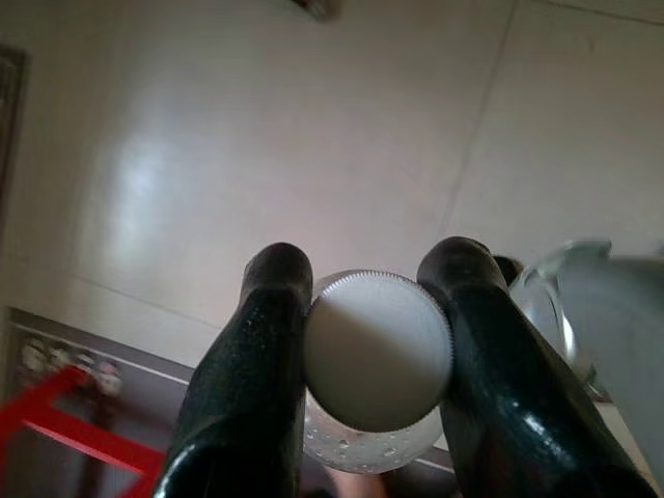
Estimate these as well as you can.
the bottle at <377, 357> distance from point <221, 167>	62.7 cm
the bottle at <377, 357> or point <21, 120> in front	the bottle at <377, 357>
measured depth of point <328, 210>	62.1 cm
